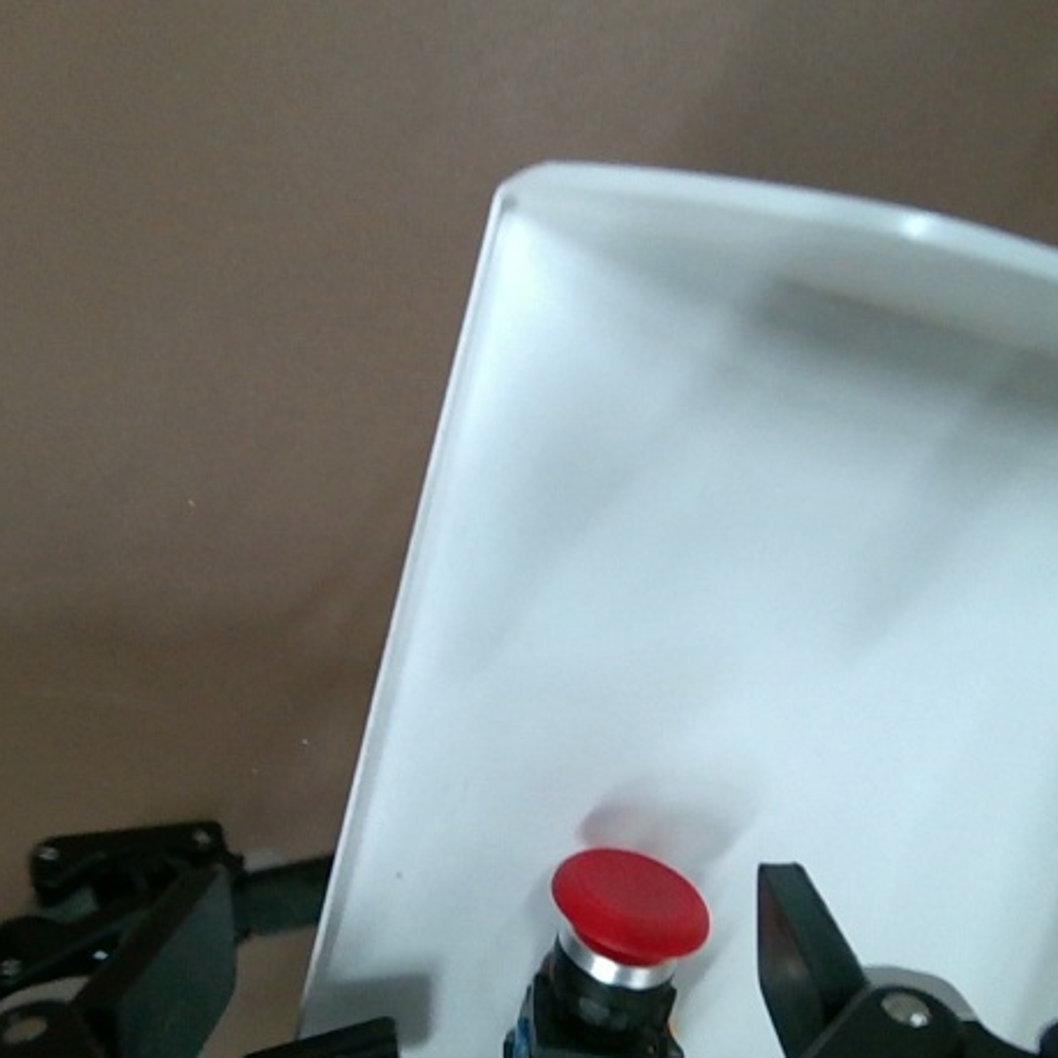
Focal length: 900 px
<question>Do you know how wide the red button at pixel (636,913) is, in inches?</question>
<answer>Roughly 1.5 inches</answer>
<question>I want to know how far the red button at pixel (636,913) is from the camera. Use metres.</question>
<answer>Roughly 0.206 metres</answer>
